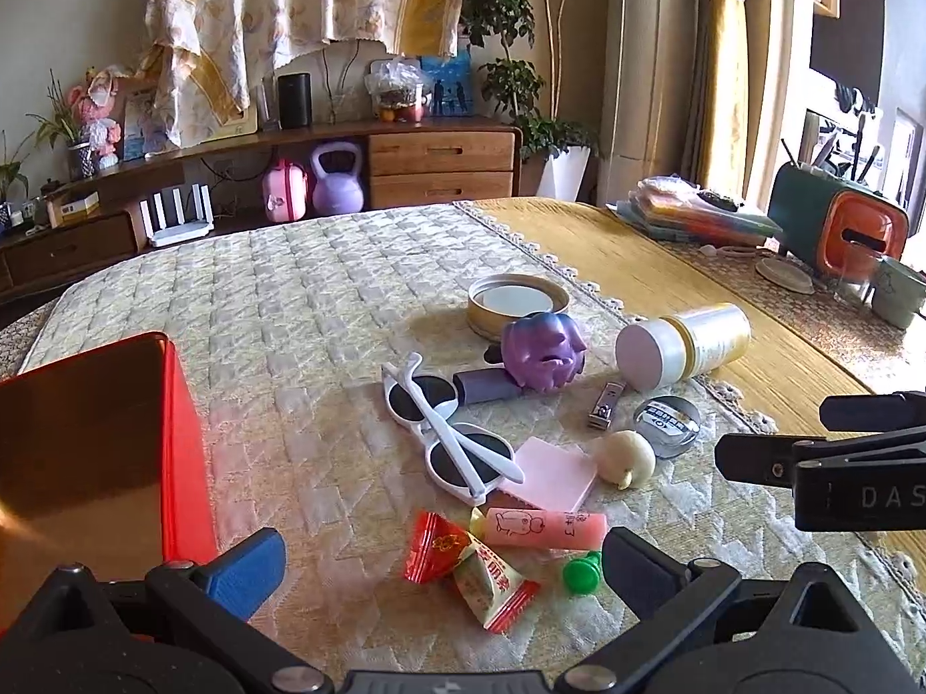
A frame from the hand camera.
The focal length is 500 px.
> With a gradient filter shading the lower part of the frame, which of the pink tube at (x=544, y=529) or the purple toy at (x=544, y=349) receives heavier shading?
The pink tube.
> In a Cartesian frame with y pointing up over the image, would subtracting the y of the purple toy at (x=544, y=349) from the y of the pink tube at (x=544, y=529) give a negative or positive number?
Negative.
